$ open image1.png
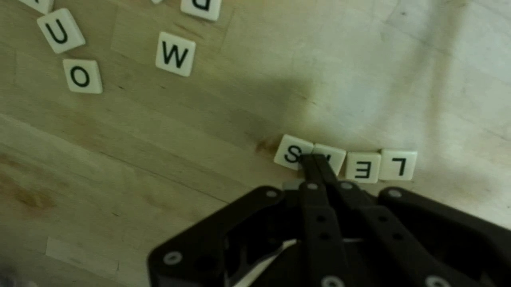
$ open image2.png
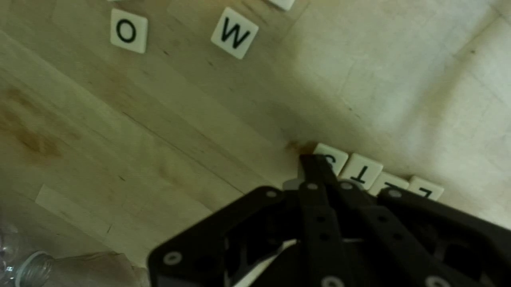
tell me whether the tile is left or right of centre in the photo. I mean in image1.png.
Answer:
right
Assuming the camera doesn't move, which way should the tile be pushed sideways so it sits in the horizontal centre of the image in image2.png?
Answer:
left
